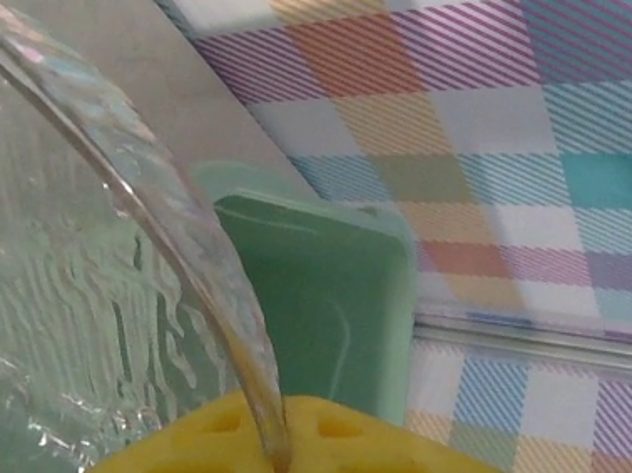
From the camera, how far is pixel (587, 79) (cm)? It's roughly 45.9 cm from the lens.
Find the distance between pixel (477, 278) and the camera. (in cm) It's 82.0 cm away.
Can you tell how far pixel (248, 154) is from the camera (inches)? Estimated at 23.6 in.
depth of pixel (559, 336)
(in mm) Roughly 898 mm.
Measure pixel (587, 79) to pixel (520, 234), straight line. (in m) It's about 0.256 m.
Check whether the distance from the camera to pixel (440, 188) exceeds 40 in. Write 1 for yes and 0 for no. 0
